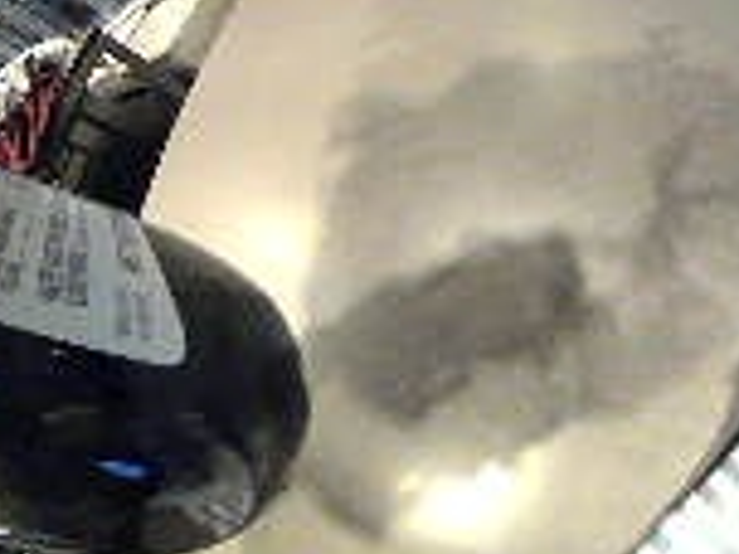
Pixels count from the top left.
Next: the point at (634,536) or the point at (362,332), which is closer to the camera?
the point at (634,536)
Camera distance of the point at (615,225)?
around 11.7 cm
Need the camera-distance difference: the point at (255,17) minus the point at (347,308).
around 10.3 cm
